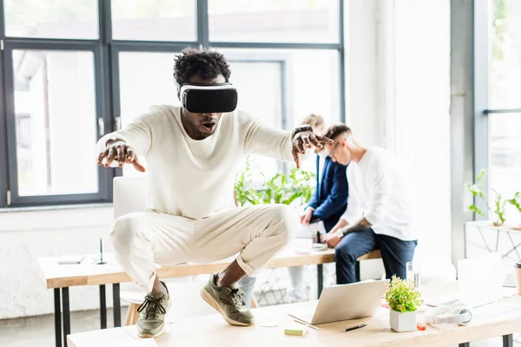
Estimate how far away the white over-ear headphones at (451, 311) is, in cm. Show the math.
Opposite edges: (424, 313), (472, 313)
Physical size ≈ 18.9 cm
Size in pixels = 472 − 424 = 48 px
Focal length ≈ 670 px
Distance = focal length × physical size / size in pixels = 670 × 18.9 / 48 = 263.8 cm
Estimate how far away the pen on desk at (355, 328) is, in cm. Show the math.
Opposite edges: (344, 330), (367, 324)
Physical size ≈ 9.4 cm
Size in pixels = √((367 − 344)² + (330 − 324)²) = 24 px
Distance = focal length × physical size / size in pixels = 670 × 9.4 / 24 = 262.4 cm
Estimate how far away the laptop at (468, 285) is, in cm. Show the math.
Opposite edges: (421, 289), (501, 270)
Physical size ≈ 36.0 cm
Size in pixels = √((501 − 421)² + (289 − 270)²) = 82 px
Distance = focal length × physical size / size in pixels = 670 × 36.0 / 82 = 294.1 cm
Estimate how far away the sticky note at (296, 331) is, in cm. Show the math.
Opposite edges: (283, 331), (306, 331)
Physical size ≈ 8.8 cm
Size in pixels = 306 − 283 = 23 px
Distance = focal length × physical size / size in pixels = 670 × 8.8 / 23 = 256.3 cm
